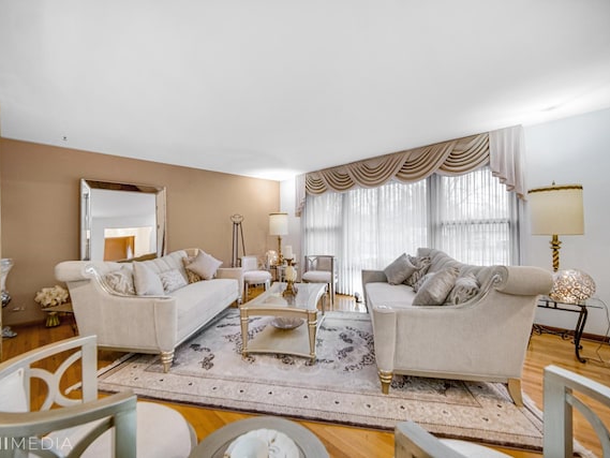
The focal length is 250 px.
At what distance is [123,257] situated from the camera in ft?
11.4

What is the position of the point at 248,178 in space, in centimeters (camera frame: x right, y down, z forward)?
(-119, -104, 509)

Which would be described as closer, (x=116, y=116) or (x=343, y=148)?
(x=116, y=116)

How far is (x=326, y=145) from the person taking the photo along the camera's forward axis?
3461 millimetres

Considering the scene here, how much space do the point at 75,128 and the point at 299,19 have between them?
2.79 m

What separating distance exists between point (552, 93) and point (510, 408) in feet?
8.45

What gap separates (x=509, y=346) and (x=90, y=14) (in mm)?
3139

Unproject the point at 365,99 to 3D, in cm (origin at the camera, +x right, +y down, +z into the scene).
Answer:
(53, -117, 229)

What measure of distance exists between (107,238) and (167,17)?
3160 mm

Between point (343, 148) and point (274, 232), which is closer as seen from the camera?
point (343, 148)

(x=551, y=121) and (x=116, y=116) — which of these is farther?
(x=551, y=121)

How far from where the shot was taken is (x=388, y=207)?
411 centimetres

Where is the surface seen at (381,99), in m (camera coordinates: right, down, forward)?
(0.67, -1.17, 2.30)

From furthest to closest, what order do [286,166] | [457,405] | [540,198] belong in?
[286,166] > [540,198] > [457,405]

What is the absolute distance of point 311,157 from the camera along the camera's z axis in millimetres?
3959

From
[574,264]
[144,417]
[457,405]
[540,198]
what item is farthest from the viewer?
[574,264]

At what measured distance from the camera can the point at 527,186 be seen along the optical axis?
9.90 ft

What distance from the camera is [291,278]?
2.70 meters

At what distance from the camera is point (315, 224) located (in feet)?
16.3

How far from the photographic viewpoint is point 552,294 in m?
2.33

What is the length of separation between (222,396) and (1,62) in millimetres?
2753

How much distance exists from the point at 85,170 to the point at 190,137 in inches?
66.0

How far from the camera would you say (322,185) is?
15.2 feet
